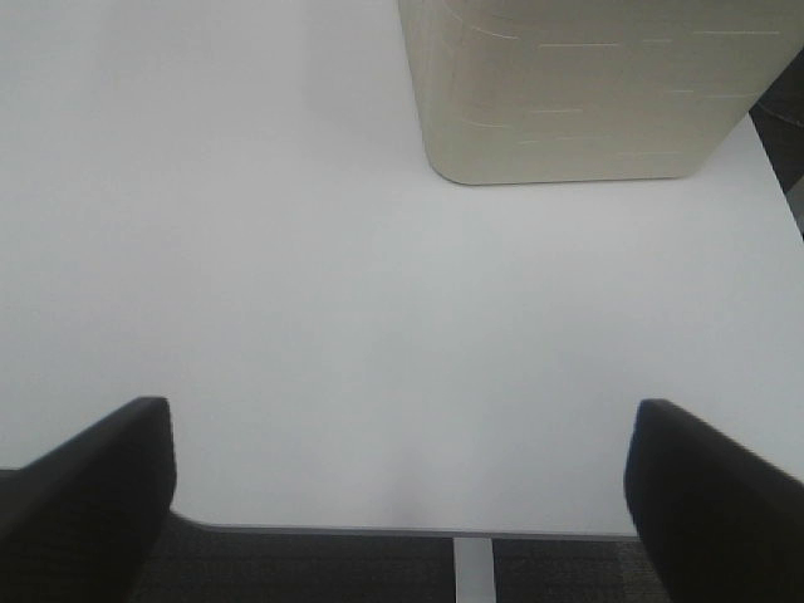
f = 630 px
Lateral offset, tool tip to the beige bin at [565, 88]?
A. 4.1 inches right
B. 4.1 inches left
A
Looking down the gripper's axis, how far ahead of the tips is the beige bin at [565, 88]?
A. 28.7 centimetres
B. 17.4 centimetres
A
